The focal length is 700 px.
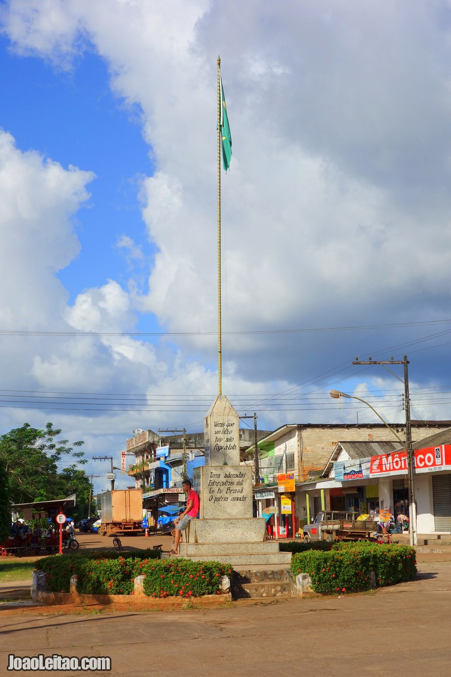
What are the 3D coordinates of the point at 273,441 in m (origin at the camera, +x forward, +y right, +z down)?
(58.97, 4.07, 8.63)

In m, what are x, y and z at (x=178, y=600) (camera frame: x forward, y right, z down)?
(11.84, -0.80, 4.42)

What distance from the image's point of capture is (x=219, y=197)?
57.5ft

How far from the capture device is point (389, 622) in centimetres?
970

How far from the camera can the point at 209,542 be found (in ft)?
46.3

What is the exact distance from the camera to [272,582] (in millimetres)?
12820

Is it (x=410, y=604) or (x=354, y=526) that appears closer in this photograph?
(x=410, y=604)

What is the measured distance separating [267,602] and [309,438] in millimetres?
40883

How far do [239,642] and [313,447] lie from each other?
1753 inches

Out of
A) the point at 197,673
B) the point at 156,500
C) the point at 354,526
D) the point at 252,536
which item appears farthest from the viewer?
the point at 156,500

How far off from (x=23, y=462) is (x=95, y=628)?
1457 inches

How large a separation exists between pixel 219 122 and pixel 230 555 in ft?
35.9

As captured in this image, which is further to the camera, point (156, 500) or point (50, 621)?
point (156, 500)

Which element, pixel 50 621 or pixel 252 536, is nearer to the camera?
pixel 50 621

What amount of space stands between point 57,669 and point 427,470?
26.7 metres

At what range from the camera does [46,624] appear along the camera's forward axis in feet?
33.7

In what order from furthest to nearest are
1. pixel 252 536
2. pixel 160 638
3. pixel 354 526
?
pixel 354 526, pixel 252 536, pixel 160 638

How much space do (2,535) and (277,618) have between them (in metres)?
15.8

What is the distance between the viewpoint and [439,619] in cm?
989

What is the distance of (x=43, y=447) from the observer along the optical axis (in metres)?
47.3

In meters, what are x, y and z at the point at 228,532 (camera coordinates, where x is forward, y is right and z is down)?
(14.22, 0.06, 3.93)

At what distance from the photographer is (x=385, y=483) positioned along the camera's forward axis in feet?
128

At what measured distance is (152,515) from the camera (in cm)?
7950
